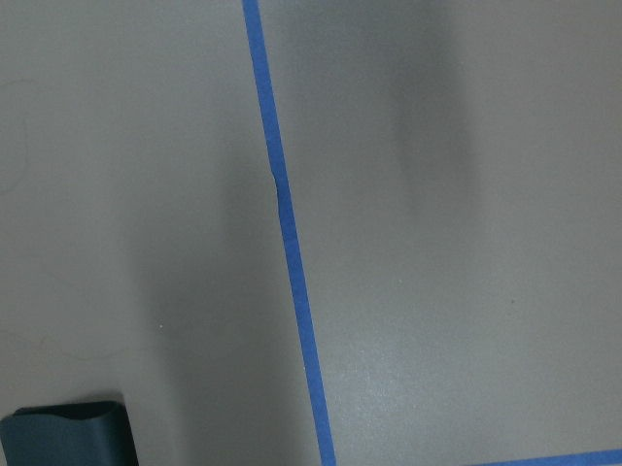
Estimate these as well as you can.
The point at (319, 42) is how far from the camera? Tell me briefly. Somewhere near 11.3 in.
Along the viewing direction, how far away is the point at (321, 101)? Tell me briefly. 11.4 in, roughly.
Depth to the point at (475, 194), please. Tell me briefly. It's roughly 11.3 in from the lens.
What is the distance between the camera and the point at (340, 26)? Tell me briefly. Around 11.2 in.
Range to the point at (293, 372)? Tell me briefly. The point at (293, 372) sits about 12.1 in away.
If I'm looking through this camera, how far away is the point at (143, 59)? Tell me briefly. Approximately 11.7 in.
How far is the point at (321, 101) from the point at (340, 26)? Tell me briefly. About 1.9 in apart.
